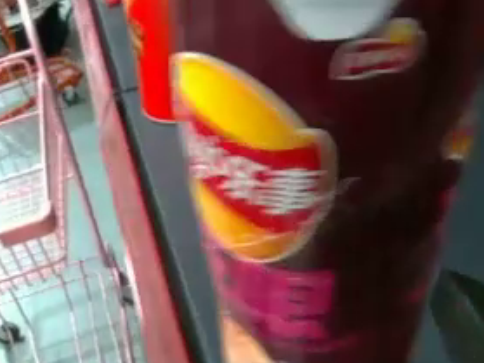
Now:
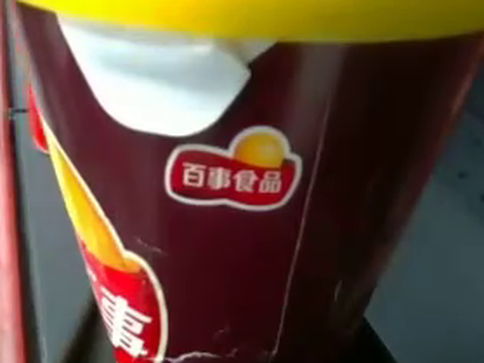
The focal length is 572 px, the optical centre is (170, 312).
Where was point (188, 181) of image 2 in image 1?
moved
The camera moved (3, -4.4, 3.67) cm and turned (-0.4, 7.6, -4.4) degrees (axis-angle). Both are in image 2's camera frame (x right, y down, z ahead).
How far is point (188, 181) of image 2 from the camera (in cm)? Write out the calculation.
Match in image 1: it moved, so can't triangulate
Depth ~ 6.3 cm
